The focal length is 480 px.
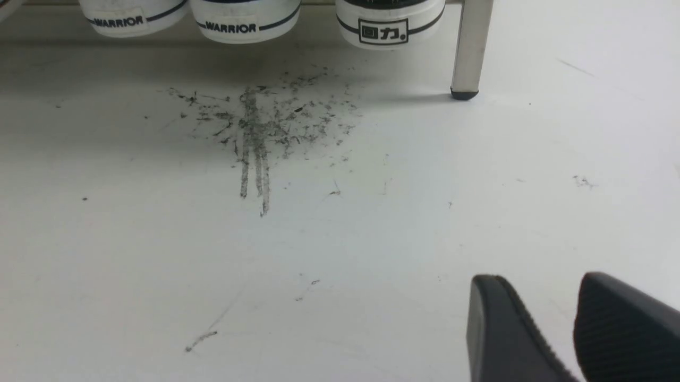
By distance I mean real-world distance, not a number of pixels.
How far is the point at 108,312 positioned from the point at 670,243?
306mm

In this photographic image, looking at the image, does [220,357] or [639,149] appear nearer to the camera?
[220,357]

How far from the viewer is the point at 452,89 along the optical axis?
1.230 ft

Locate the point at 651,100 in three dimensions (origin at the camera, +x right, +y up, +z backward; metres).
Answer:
(0.239, 0.073, -0.370)

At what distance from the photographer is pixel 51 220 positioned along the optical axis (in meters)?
0.29

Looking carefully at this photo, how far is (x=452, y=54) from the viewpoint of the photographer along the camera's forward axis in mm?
425

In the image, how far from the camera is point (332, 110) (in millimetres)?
369

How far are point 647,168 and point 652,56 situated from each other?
0.16 m

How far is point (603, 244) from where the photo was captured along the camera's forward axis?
271 mm

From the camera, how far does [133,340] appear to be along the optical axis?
236mm

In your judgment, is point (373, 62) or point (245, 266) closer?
point (245, 266)

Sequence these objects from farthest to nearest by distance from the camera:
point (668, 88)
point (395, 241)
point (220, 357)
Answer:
1. point (668, 88)
2. point (395, 241)
3. point (220, 357)

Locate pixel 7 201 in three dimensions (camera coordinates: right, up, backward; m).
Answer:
(-0.211, -0.004, -0.306)

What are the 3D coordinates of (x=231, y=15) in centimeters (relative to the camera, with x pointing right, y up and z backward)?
(-6.6, 10.9, -29.2)

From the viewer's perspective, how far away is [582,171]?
314mm

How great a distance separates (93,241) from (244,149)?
0.367 feet

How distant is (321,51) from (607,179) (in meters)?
0.26

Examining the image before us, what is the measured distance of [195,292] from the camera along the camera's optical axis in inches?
10.02

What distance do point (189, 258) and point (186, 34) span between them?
278 mm

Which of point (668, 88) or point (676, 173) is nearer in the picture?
point (676, 173)

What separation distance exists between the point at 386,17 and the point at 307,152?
10.5cm

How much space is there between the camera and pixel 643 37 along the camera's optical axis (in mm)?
440

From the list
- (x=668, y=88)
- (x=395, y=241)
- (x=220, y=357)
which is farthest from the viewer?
(x=668, y=88)
